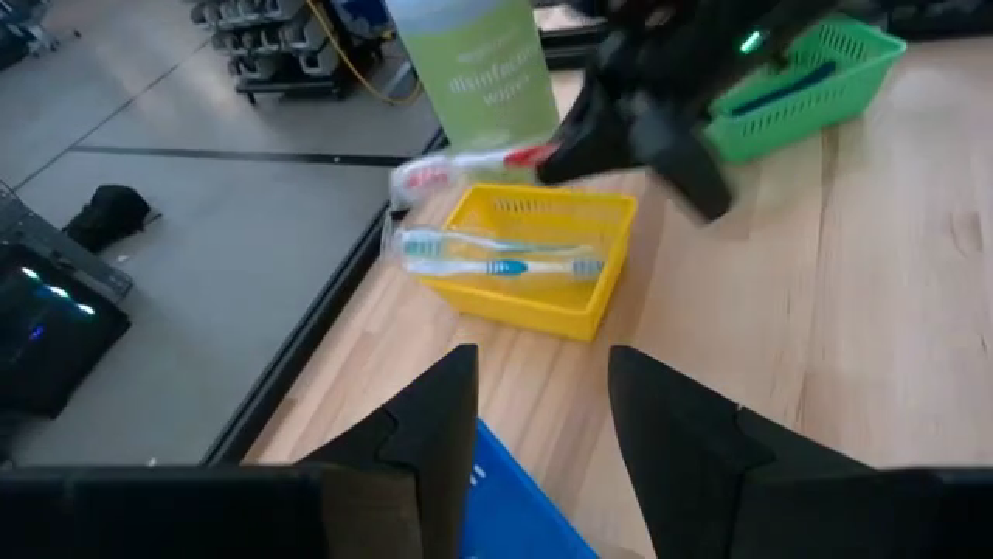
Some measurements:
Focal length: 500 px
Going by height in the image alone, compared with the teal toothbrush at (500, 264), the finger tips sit lower.
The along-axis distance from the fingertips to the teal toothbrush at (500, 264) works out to 280mm.
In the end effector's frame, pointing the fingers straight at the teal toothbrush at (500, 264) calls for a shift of 11mm left and 65mm down.
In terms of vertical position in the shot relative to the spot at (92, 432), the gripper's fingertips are further up.
